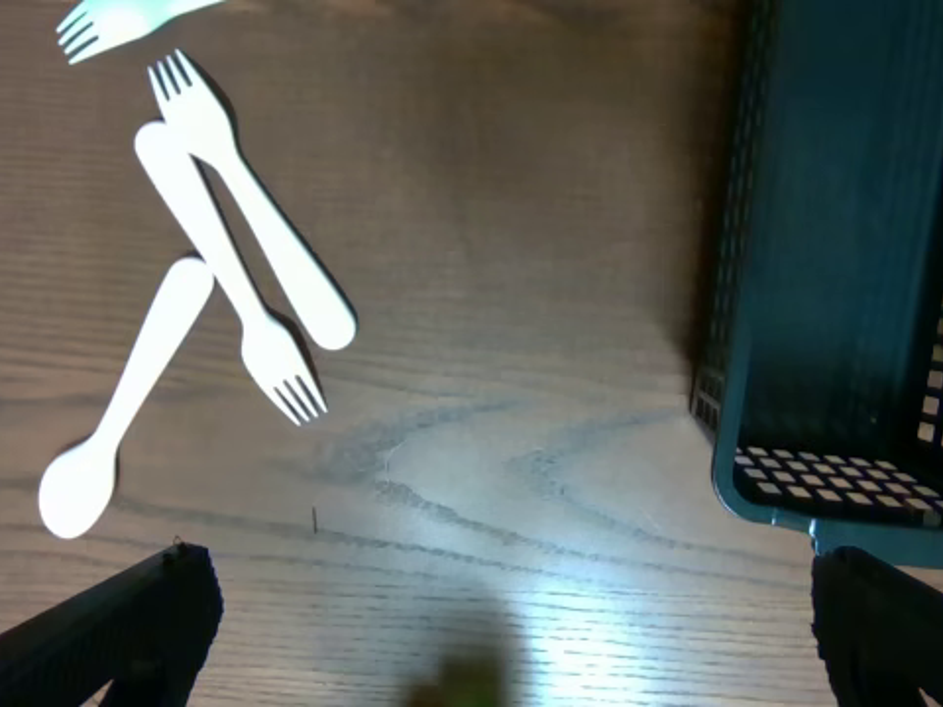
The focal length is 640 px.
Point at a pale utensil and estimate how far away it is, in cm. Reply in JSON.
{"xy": [79, 478], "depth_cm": 32.2}
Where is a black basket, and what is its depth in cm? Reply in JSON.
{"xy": [930, 165], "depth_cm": 30.1}
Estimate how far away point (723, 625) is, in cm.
32.7
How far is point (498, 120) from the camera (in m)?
0.303
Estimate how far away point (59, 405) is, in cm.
31.8
